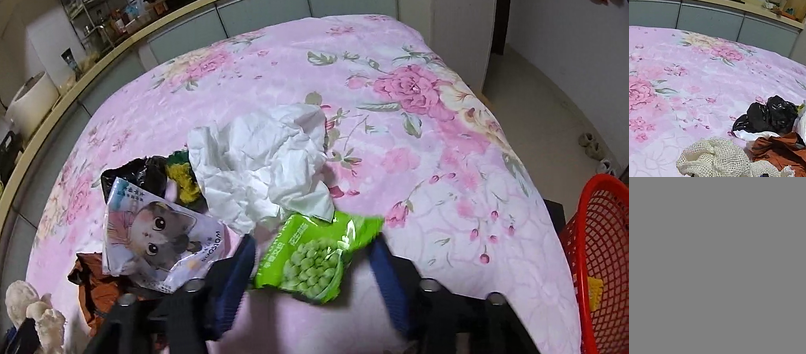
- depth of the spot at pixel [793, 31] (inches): 45.8
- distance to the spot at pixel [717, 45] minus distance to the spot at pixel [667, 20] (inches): -21.7
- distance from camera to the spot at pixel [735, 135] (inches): 9.3
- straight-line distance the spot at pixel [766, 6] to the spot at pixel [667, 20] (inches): 33.7
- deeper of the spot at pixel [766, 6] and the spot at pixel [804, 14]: spot at pixel [766, 6]
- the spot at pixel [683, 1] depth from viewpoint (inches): 39.7
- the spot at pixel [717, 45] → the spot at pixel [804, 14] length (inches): 36.2
